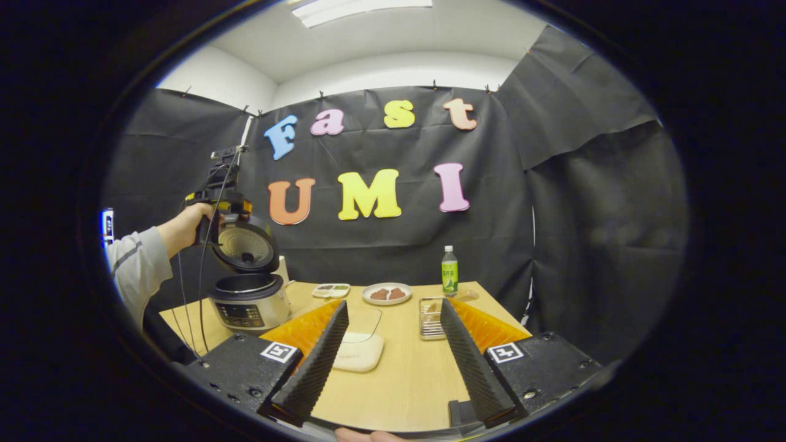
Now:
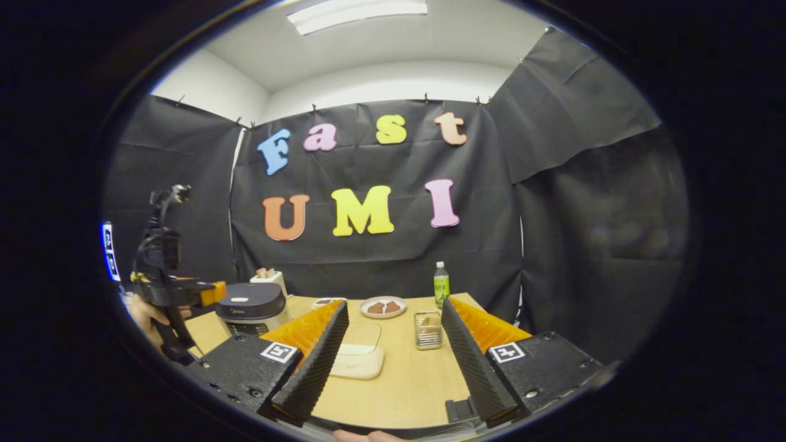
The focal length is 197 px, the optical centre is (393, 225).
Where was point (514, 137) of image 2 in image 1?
[524, 123]
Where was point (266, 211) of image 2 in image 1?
[271, 195]
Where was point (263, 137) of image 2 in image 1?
[270, 123]
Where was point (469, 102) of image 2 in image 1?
[478, 89]
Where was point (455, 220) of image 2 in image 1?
[465, 204]
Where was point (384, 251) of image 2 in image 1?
[390, 236]
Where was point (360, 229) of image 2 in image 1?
[366, 213]
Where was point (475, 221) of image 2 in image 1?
[485, 206]
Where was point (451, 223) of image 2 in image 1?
[461, 208]
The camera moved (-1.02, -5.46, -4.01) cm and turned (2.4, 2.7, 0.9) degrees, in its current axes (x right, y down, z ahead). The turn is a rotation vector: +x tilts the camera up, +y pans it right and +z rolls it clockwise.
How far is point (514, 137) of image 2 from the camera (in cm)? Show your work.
Same point in image 1: (524, 123)
Lens distortion: too large to triangulate
Estimated depth: about 93.7 cm
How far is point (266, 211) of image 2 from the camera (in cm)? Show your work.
Same point in image 1: (271, 195)
Lens distortion: too large to triangulate
Estimated depth: about 108.3 cm
